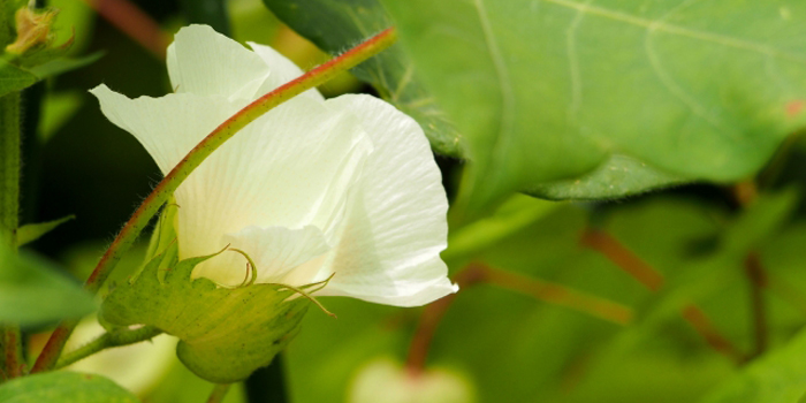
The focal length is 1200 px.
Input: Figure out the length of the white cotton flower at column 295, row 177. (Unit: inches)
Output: 3.0
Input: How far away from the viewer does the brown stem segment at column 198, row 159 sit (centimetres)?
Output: 20.3
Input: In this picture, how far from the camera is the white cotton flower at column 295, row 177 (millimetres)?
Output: 220
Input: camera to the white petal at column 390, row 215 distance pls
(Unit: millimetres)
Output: 220
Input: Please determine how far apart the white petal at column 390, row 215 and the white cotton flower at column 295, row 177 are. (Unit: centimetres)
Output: 1.9
